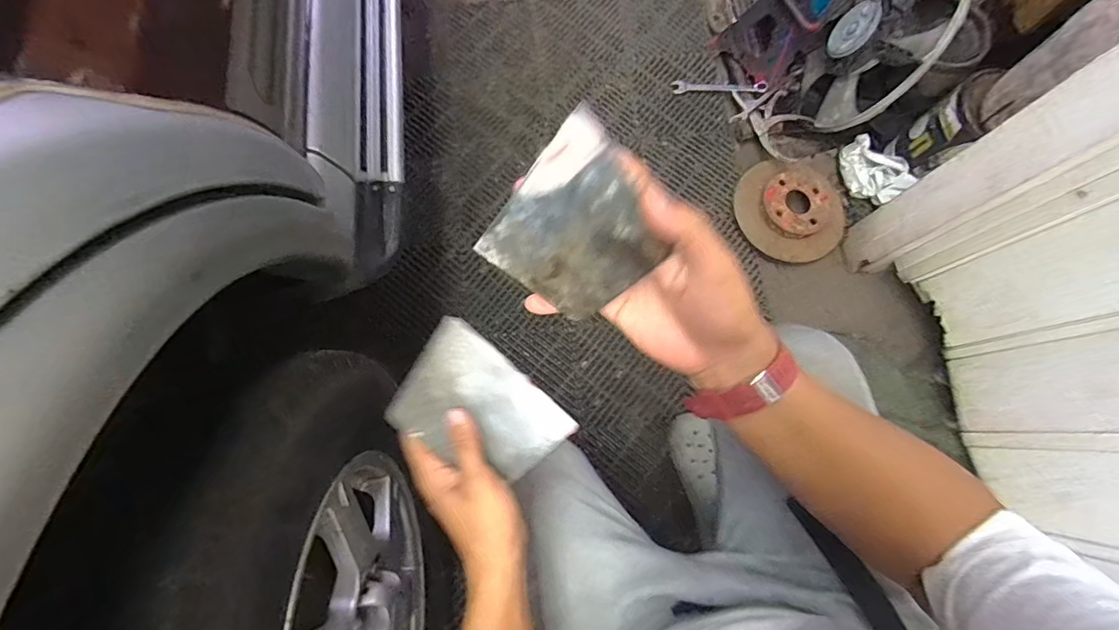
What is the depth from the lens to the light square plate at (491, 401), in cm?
41.4
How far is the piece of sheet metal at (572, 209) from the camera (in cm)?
31.4
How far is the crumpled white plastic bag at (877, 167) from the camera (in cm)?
94.3
